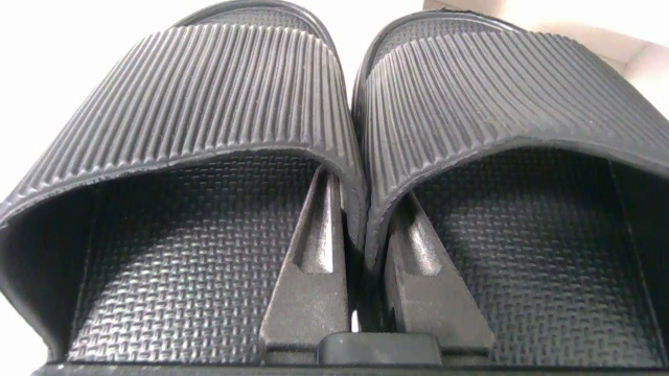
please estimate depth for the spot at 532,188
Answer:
Roughly 0.131 meters.
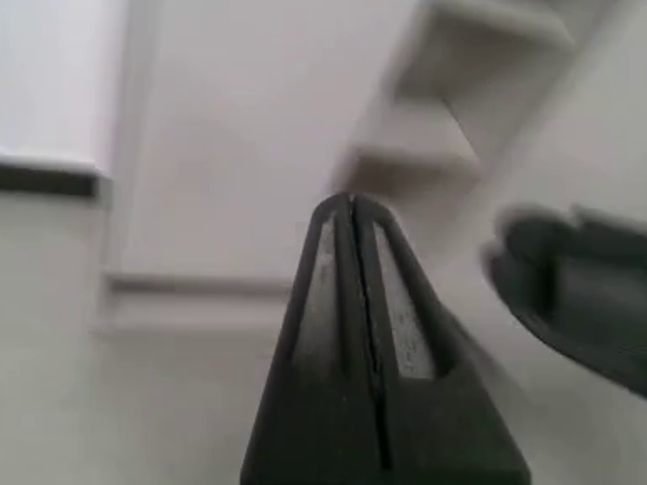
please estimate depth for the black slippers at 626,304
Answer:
Roughly 0.319 meters.
